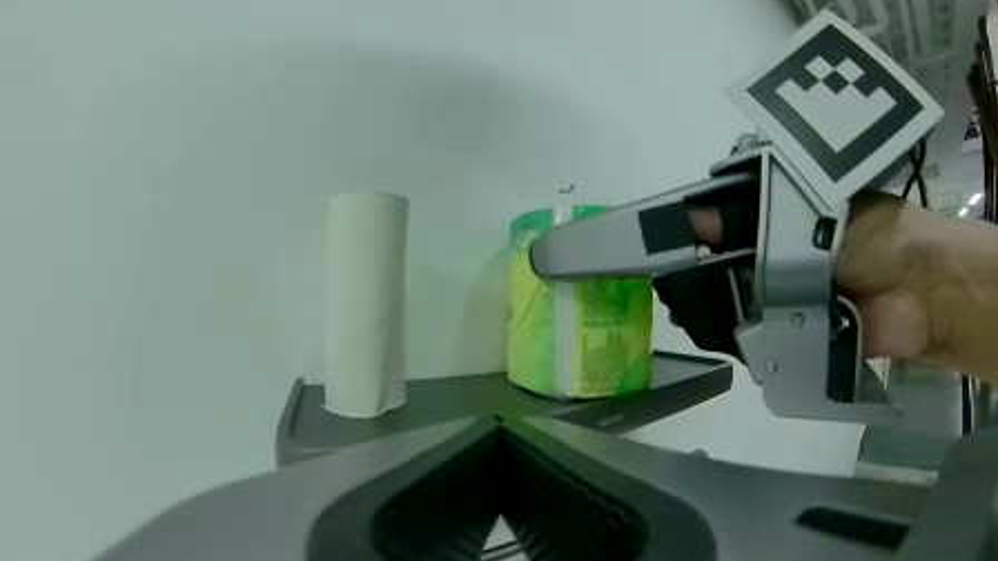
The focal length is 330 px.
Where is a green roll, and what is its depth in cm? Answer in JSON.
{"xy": [580, 337], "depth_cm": 16.7}
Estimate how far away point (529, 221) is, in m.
0.190
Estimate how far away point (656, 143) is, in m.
0.340
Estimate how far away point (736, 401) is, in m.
0.373
